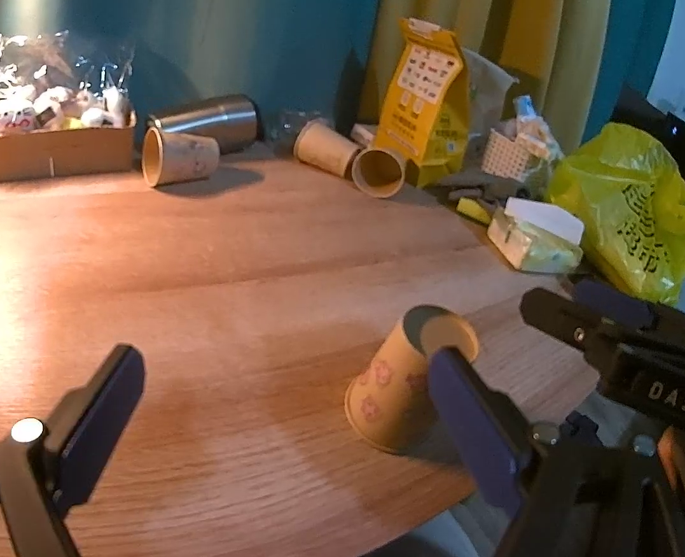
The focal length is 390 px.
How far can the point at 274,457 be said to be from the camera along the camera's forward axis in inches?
8.73

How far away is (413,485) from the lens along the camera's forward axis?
0.230 m

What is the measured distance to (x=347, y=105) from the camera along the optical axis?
701 mm

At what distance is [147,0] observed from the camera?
39.4 centimetres

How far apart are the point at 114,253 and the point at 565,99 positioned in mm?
961

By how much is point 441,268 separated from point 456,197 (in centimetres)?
17.7

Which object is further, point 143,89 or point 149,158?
point 143,89

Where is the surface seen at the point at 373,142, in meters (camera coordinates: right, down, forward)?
(0.063, -0.254, 0.701)

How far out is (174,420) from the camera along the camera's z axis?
218 mm

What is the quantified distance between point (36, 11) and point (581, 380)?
0.796 metres

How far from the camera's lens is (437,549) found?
344 millimetres

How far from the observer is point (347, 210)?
50.1cm

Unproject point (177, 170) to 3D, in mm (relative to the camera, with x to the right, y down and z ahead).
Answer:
(-194, -127, 418)

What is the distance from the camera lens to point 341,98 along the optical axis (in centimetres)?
67.9

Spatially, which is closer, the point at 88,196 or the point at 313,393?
the point at 313,393

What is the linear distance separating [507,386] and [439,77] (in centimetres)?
45.7

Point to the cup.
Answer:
[397, 386]

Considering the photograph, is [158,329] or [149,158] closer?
[158,329]
